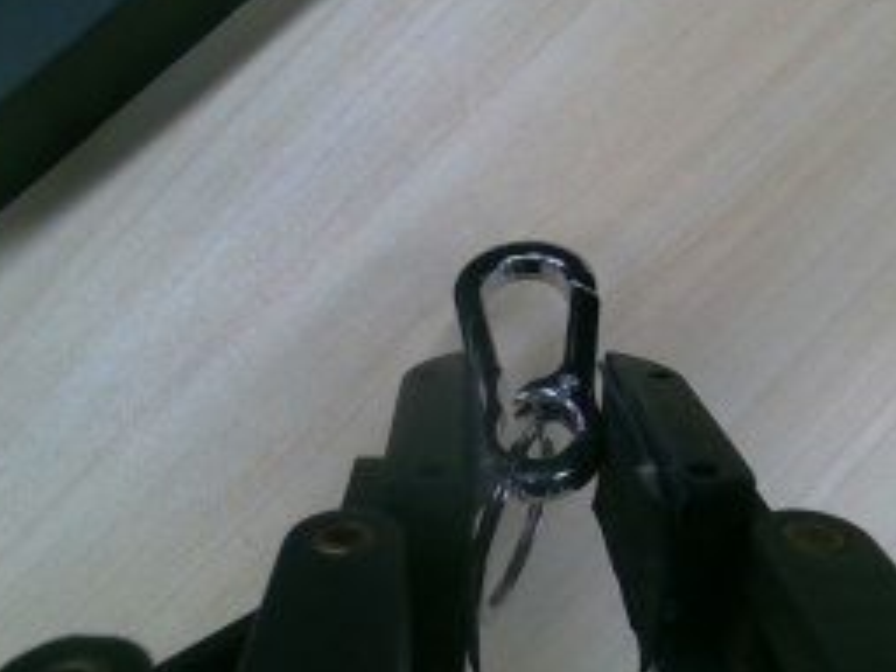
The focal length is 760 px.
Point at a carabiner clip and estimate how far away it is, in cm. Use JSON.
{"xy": [554, 397], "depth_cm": 10.1}
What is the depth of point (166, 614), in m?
0.144
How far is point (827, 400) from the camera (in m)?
0.162
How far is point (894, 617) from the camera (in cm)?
6.1
